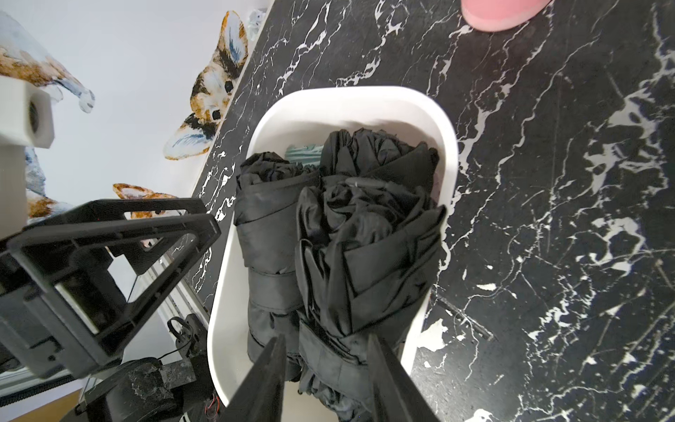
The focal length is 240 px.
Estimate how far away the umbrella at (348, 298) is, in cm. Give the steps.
Real size ~ 6.5 cm
Edge pixels: (300, 292), (418, 307)
Size in the image = sqrt((418 - 300)**2 + (307 - 292)**2) = 119 px
Depth = focal length * real size / size in the image = 240 * 6.5 / 119 = 13.1 cm
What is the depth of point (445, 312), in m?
0.240
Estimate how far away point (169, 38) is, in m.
0.395
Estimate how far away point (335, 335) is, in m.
0.127
